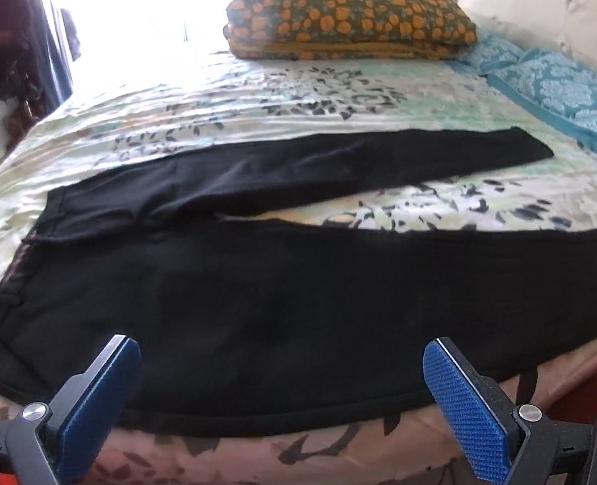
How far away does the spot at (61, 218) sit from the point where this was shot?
392 mm
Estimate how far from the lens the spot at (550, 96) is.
744 mm
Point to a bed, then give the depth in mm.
(228, 108), 702 mm
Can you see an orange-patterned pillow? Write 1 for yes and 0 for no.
1
